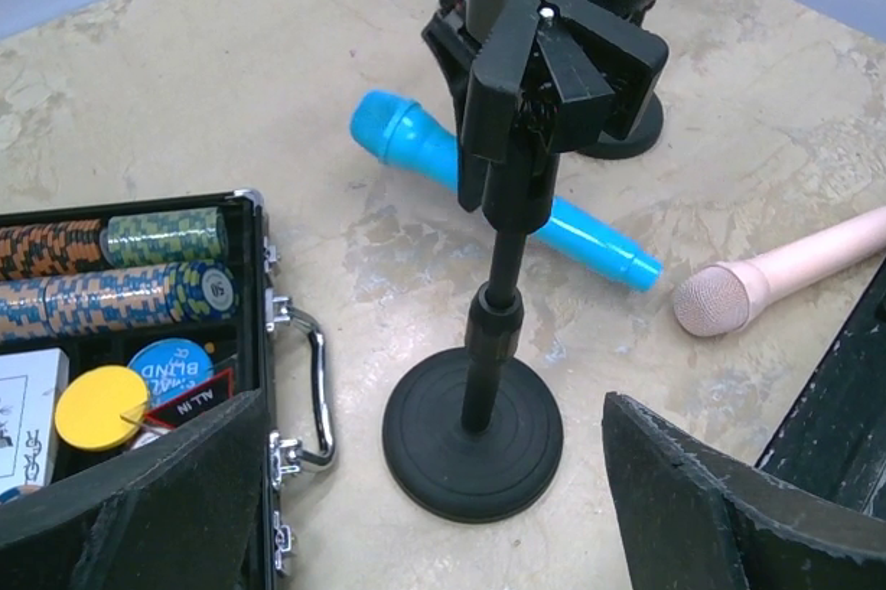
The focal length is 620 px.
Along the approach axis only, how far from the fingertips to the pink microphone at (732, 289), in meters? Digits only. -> 0.193
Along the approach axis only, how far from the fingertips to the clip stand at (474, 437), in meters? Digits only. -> 0.103
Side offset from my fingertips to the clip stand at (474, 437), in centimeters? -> right 1.2
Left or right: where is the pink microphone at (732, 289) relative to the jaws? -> right
